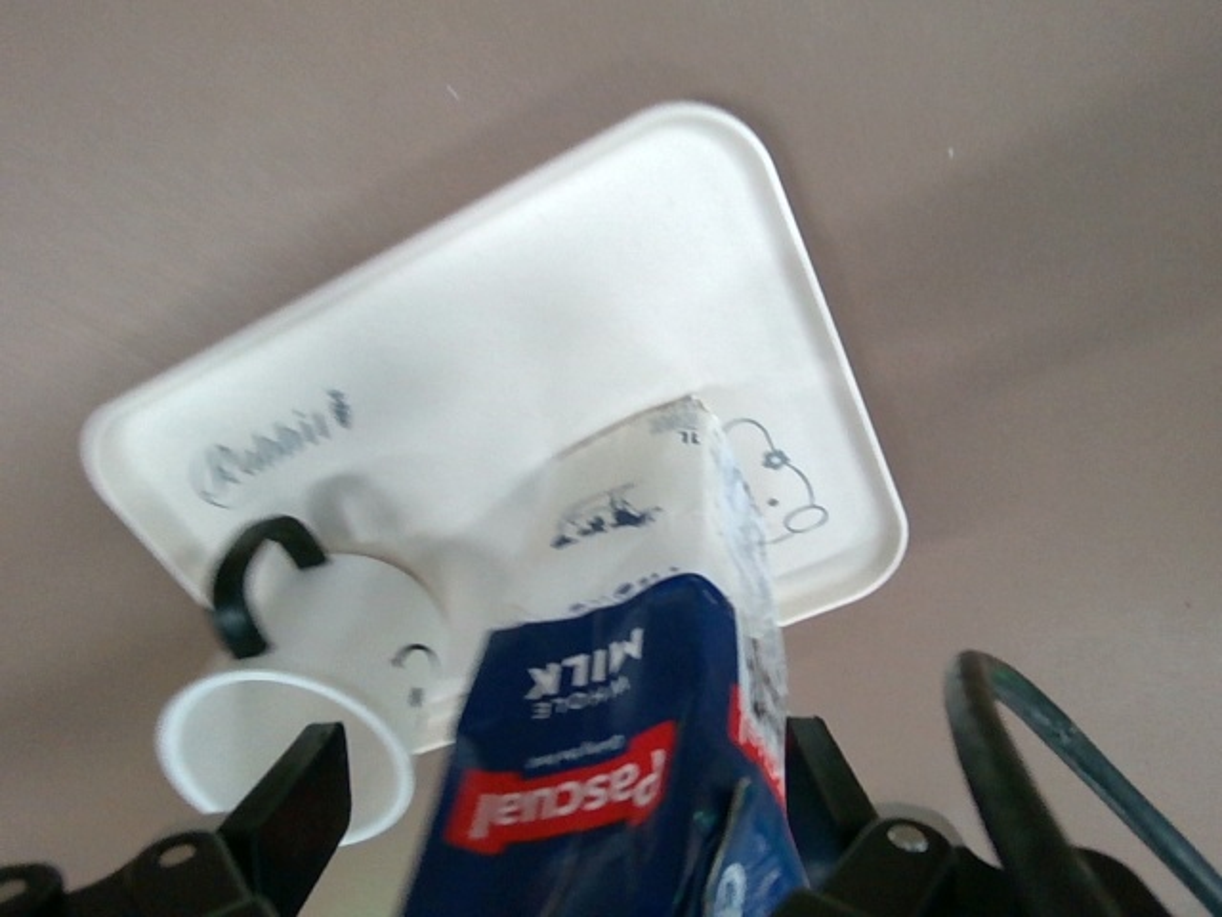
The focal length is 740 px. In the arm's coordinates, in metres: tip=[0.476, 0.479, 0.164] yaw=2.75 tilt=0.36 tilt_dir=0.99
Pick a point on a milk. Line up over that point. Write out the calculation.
Milk: at (611, 747)
Going straight down, the gripper lands at: (566, 730)
Error right in the picture ≈ 0.011 m
Error up in the picture ≈ 0.010 m, after correcting for the viewing angle (in raw pixels, the point is below the landing spot)
Picture right, in the arm's axes = (cos(yaw), sin(yaw)) = (cos(2.75), sin(2.75)) = (-0.924, 0.382)
Picture up, in the arm's axes = (-sin(yaw), cos(yaw)) = (-0.382, -0.924)
Move = error right × picture right + error up × picture up = 0.011 × (-0.924, 0.382) + 0.010 × (-0.382, -0.924) = (-0.014, -0.005) m
Target = tip + move = (0.476, 0.479) + (-0.014, -0.005) = (0.462, 0.474) m
Length of the move = √((-0.014)² + (-0.005)²) = 0.015 m
Lined up to begin with (within 0.02 m)? 0.015 < 0.02, so yes
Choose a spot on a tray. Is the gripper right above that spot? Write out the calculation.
Tray: at (575, 287)
Going straight down, the gripper lands at: (566, 730)
Error right in the picture ≈ -0.013 m
Error up in the picture ≈ 0.061 m
Picture right, in the arm's axes = (cos(yaw), sin(yaw)) = (cos(2.75), sin(2.75)) = (-0.924, 0.382)
Picture up, in the arm's axes = (-sin(yaw), cos(yaw)) = (-0.382, -0.924)
Move = error right × picture right + error up × picture up = -0.013 × (-0.924, 0.382) + 0.061 × (-0.382, -0.924) = (-0.011, -0.061) m
Target = tip + move = (0.476, 0.479) + (-0.011, -0.061) = (0.465, 0.418) m
Length of the move = √((-0.011)² + (-0.061)²) = 0.062 m
Lined up (within 0.02 m)? 0.062 ≥ 0.02, so no
